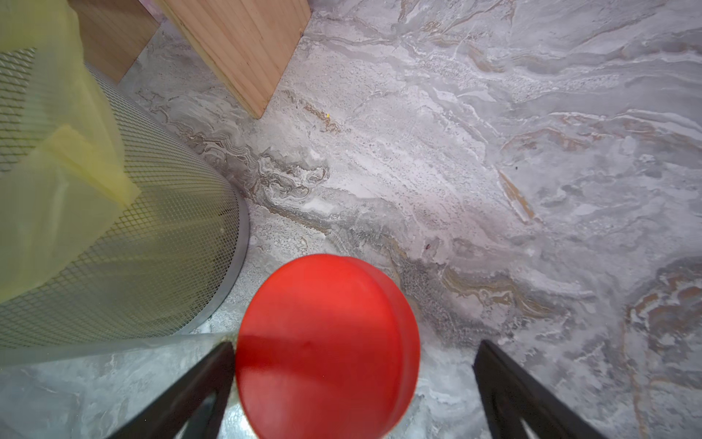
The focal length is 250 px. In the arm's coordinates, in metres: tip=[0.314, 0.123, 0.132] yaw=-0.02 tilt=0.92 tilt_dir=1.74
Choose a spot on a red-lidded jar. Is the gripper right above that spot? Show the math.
Red-lidded jar: at (319, 303)
Where the gripper would land: (352, 355)
Offset right in the image ≈ -0.009 m
Offset up in the image ≈ 0.017 m
Image right, in the arm's axes = (cos(yaw), sin(yaw)) = (cos(-0.02), sin(-0.02)) = (1.000, -0.020)
Image up, in the arm's axes = (-sin(yaw), cos(yaw)) = (0.020, 1.000)
Move = offset right × image right + offset up × image up = -0.009 × (1.000, -0.020) + 0.017 × (0.020, 1.000) = (-0.009, 0.017) m
New position = tip + move = (0.314, 0.123) + (-0.009, 0.017) = (0.305, 0.140) m
Length of the move = √((-0.009)² + 0.017²) = 0.019 m
Lined up (within 0.02 m)? 0.019 < 0.02, so yes
